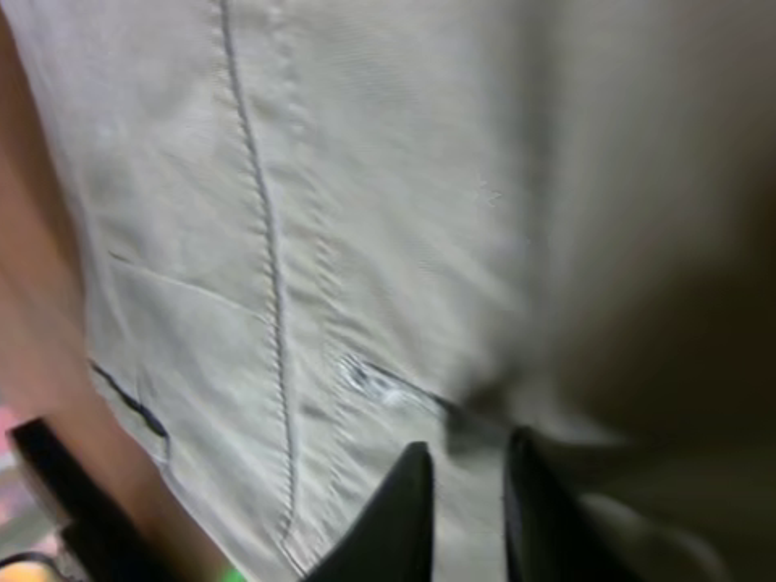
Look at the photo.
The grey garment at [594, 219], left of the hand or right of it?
Right
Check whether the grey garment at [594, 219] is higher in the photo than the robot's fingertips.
Yes
